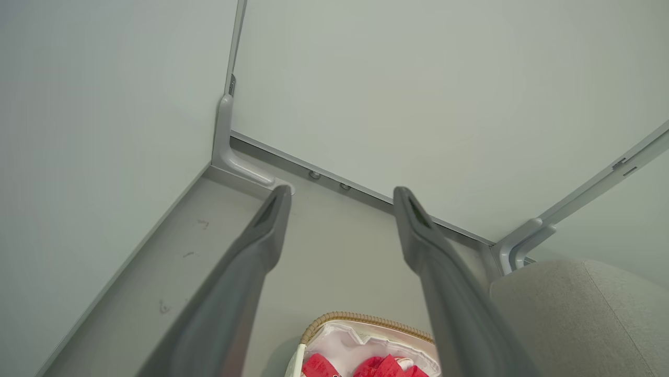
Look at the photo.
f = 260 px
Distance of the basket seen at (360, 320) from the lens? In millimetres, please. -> Judging by eye, the basket seen at (360, 320) is 411 millimetres from the camera.
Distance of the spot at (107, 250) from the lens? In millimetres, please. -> Judging by eye, the spot at (107, 250) is 324 millimetres from the camera.
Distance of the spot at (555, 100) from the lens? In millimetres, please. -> Judging by eye, the spot at (555, 100) is 543 millimetres from the camera.
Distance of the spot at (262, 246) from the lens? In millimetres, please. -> Judging by eye, the spot at (262, 246) is 80 millimetres from the camera.
